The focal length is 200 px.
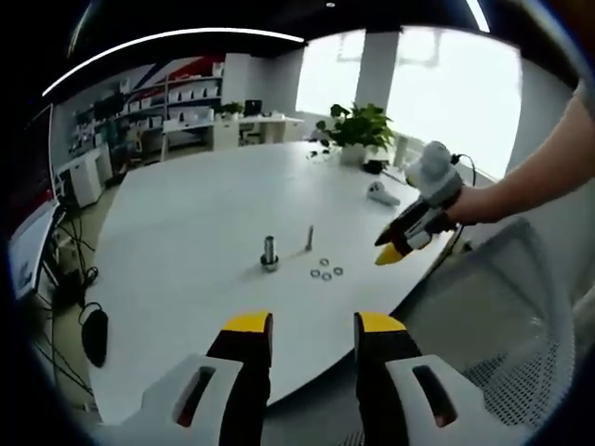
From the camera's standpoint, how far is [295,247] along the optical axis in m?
0.423

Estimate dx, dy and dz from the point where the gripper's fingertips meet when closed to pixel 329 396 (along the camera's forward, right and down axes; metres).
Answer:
(0.067, 0.029, 0.176)

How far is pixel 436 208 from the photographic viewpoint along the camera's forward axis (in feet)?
0.766

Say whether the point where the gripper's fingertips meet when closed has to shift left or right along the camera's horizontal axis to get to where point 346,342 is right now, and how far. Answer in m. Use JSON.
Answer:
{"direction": "right", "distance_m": 0.058}

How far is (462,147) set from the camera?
182.6 centimetres

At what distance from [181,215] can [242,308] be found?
0.343m

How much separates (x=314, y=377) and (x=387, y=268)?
278 mm

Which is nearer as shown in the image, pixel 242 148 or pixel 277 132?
pixel 242 148

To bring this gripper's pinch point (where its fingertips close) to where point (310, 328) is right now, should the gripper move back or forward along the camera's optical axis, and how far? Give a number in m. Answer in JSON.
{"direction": "forward", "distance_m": 0.151}

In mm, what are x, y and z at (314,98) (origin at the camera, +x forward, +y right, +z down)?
(3368, 92, -2607)

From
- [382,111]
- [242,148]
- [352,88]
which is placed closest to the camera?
[382,111]

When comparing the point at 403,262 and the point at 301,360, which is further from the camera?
the point at 403,262

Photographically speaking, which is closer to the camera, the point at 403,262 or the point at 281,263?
the point at 281,263

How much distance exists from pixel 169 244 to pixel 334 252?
0.379 meters

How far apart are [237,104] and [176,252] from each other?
10.616ft

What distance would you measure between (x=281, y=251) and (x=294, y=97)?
4443 millimetres

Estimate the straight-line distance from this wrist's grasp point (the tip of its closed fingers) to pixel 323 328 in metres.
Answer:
0.188

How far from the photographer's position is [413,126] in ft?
7.230

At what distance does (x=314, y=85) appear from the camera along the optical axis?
10.644ft

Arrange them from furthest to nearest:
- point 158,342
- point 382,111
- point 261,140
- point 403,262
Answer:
1. point 261,140
2. point 382,111
3. point 403,262
4. point 158,342

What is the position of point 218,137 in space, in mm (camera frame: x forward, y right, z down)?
(2484, -1369, -1342)

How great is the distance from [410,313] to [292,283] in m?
0.237

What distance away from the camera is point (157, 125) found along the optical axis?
3132 millimetres

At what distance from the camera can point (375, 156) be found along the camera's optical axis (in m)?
1.091

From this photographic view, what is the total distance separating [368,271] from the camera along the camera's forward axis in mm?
390

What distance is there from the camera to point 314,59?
9.818ft

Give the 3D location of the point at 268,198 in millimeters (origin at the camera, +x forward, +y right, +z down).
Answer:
(590, -128, -89)
